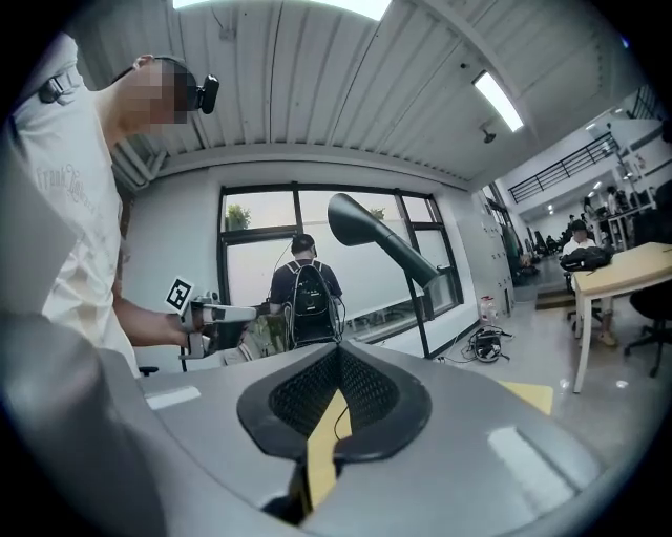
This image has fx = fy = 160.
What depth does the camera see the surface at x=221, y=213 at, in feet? 5.1
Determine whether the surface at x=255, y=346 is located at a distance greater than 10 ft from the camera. No
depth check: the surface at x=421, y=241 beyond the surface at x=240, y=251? Yes
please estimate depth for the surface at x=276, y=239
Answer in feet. 5.8
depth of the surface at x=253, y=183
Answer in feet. 5.8
